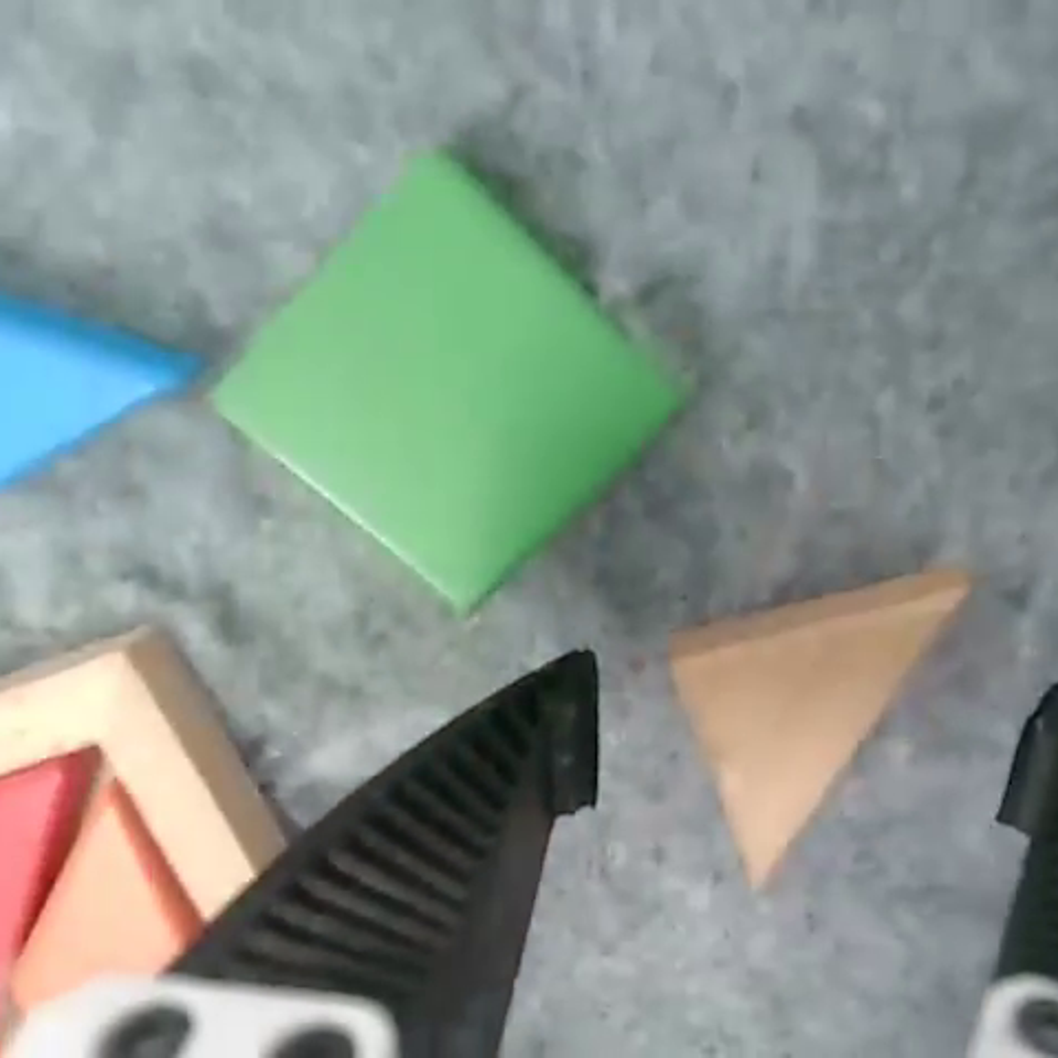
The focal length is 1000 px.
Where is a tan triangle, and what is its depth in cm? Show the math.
Pixel: (805, 693)
Edge pixels: (707, 623), (867, 734)
Size in pixels = √((867 - 707)² + (734 - 623)²) = 195 px
Physical size ≈ 2.4 cm
Depth = focal length · physical size / size in pixels = 1000 · 2.4 / 195 = 12.3 cm
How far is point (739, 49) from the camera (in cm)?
10.6
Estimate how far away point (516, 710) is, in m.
0.116
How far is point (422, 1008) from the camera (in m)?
0.076
